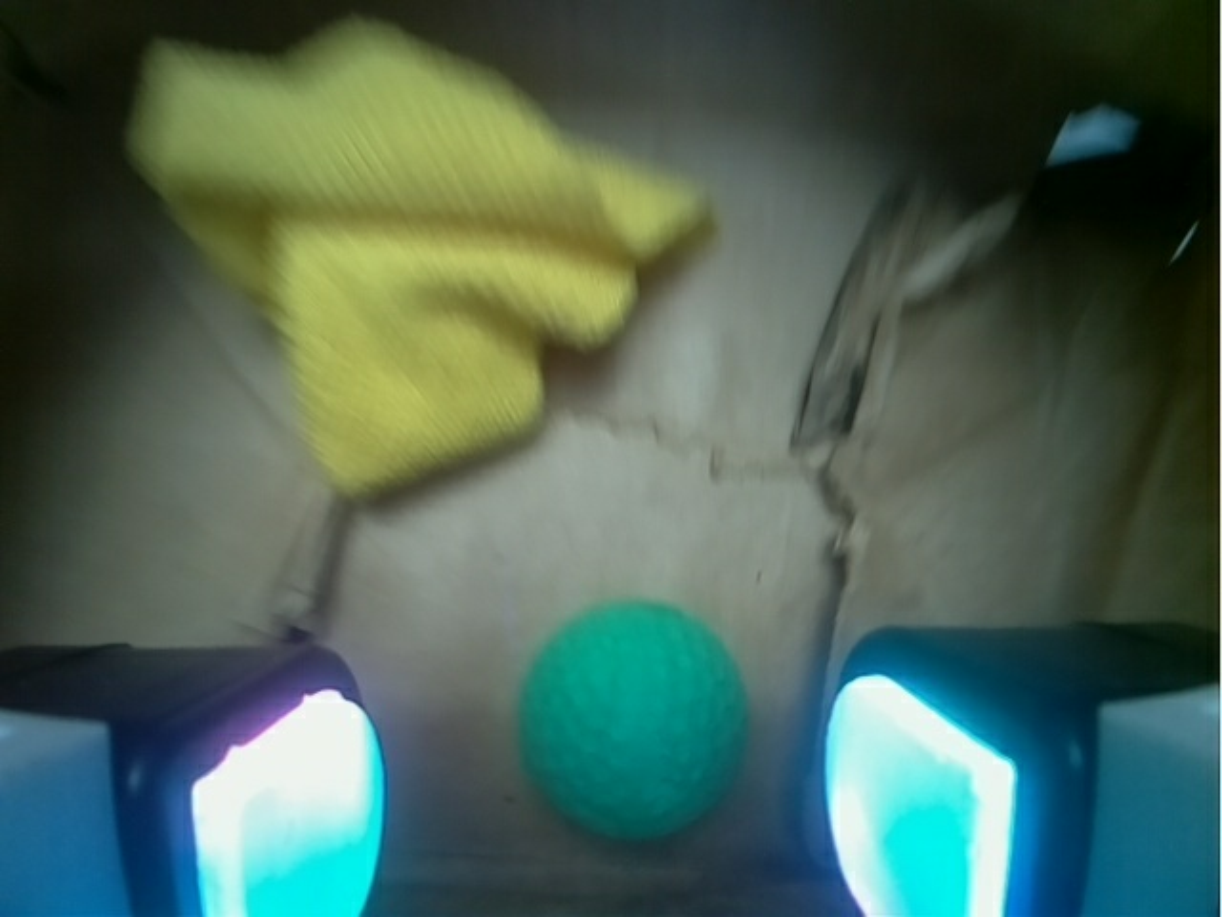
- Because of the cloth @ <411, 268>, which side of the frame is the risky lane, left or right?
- Left
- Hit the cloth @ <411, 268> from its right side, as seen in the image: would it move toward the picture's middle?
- No
